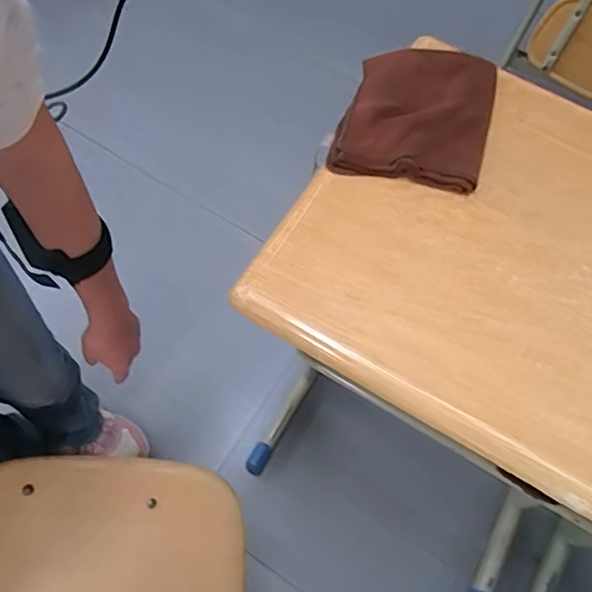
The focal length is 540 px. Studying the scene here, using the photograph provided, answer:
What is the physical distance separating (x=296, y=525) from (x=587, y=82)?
108.5 cm

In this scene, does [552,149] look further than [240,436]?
No

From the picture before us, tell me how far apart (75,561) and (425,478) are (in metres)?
0.697

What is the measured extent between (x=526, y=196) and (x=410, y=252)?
143 mm

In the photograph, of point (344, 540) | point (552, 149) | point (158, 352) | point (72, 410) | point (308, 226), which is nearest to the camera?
point (308, 226)

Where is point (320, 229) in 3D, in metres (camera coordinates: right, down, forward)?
(0.023, -0.063, 0.516)

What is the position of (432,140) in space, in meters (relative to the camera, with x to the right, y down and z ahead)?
(0.133, -0.153, 0.532)

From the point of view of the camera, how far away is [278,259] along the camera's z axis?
1.636 feet

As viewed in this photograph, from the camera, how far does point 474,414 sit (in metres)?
0.446

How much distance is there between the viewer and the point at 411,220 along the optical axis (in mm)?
528

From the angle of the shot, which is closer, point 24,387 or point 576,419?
point 576,419

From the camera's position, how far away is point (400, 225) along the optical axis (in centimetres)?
52.5

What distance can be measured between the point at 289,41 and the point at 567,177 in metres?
1.685

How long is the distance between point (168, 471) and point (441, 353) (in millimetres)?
445

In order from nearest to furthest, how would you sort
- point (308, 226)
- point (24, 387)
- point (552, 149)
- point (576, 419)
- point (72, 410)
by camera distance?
1. point (576, 419)
2. point (308, 226)
3. point (552, 149)
4. point (24, 387)
5. point (72, 410)

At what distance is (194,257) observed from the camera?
53.11 inches

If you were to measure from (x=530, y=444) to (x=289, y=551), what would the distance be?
789 mm

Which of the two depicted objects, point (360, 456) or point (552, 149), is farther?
point (360, 456)

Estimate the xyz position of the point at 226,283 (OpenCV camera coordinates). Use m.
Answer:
(-0.172, -0.031, 1.338)

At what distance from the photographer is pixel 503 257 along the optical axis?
1.701 feet

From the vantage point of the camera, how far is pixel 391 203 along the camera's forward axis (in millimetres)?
533

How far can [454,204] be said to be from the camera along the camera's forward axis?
1.772 feet

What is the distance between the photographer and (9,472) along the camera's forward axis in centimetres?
67.2
